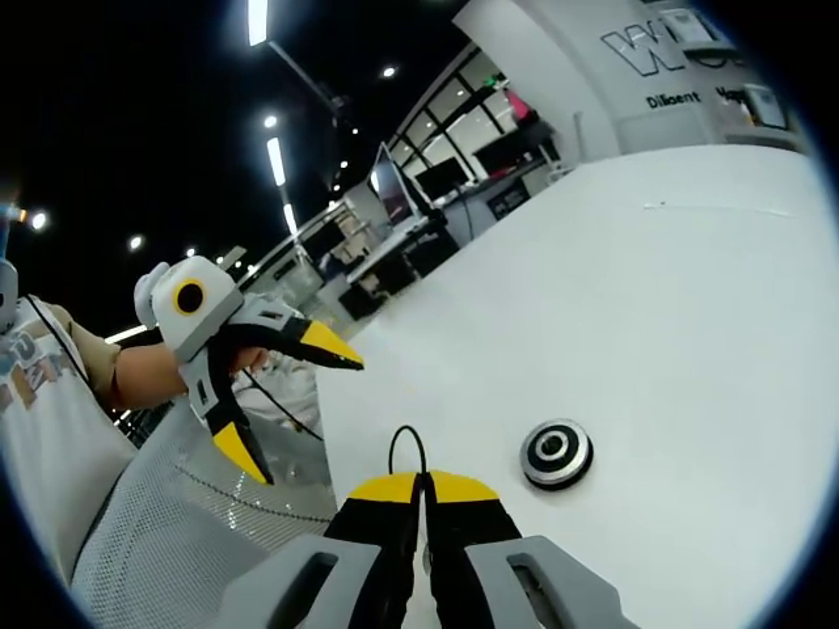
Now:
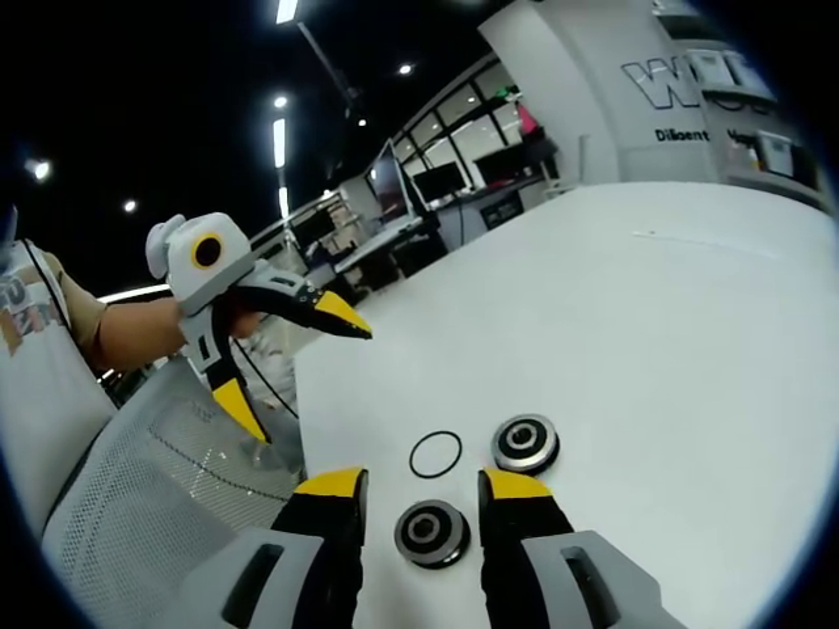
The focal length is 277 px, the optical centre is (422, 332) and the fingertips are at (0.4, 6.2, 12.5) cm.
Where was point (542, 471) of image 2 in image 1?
[574, 482]
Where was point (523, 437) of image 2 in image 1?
[553, 446]
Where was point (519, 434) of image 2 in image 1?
[549, 443]
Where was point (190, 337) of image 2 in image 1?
[189, 382]
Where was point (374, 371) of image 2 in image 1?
[396, 384]
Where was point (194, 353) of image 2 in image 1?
[194, 398]
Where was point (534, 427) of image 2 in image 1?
[564, 434]
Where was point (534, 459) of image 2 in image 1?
[565, 470]
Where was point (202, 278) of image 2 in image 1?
[190, 325]
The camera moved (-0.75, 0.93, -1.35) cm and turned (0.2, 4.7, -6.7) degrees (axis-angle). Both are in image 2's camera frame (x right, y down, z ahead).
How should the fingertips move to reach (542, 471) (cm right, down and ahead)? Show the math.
Same point in image 1: (574, 482)
Lens distortion: too large to triangulate
Depth by eye ≈ 14.3 cm
Right of the camera ≈ 7.3 cm
Down from the camera ≈ 8.5 cm
Offset = (right, down, depth) - fingertips = (7.3, 8.5, 14.3) - (0.4, 6.2, 12.5) = (6.9, 2.3, 1.8) cm
Would closing now pinch that exact spot? no
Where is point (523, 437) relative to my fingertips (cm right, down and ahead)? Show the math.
Same point in image 1: (553, 446)
Lens distortion: too large to triangulate
Depth by eye ≈ 15.4 cm
Right of the camera ≈ 6.2 cm
Down from the camera ≈ 6.4 cm
Offset = (right, down, depth) - fingertips = (6.2, 6.4, 15.4) - (0.4, 6.2, 12.5) = (5.8, 0.2, 2.9) cm
Would closing now pinch that exact spot? no
